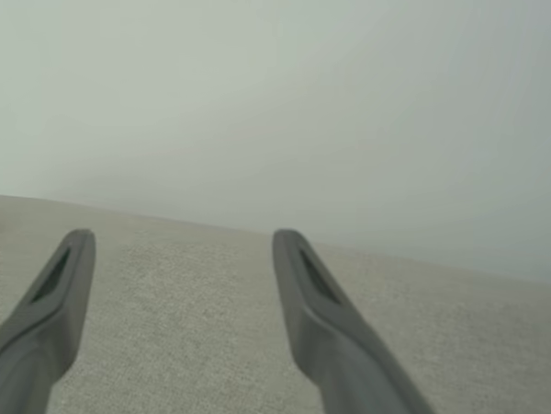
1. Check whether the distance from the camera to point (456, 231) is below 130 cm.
Yes
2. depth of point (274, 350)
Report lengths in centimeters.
29.2 cm
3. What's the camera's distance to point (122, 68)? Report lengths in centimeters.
65.5 cm
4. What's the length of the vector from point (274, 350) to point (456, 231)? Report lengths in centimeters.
37.5 cm
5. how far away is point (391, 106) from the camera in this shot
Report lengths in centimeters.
56.2 cm
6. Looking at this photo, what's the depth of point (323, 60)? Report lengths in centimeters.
56.5 cm
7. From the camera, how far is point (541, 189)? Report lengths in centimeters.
54.8 cm
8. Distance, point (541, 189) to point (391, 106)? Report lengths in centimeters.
18.1 cm
